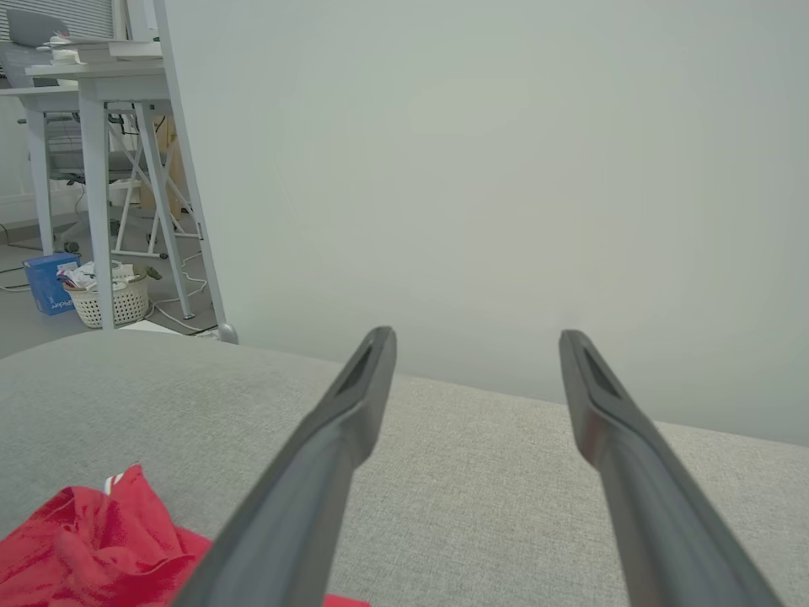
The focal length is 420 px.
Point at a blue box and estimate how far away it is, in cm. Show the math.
Location: (44, 266)
Endpoints: (49, 255), (62, 311)
Span in the image = √((62 - 49)² + (311 - 255)²) = 57 px
True span ≈ 22.0 cm
Distance = focal length × true span / span in the image = 420 × 22.0 / 57 = 162.1 cm
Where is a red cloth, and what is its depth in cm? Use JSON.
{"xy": [99, 550], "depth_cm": 20.6}
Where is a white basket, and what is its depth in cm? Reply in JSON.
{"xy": [130, 298], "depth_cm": 141.6}
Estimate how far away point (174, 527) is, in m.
0.273
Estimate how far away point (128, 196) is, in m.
2.256
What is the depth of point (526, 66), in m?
0.519
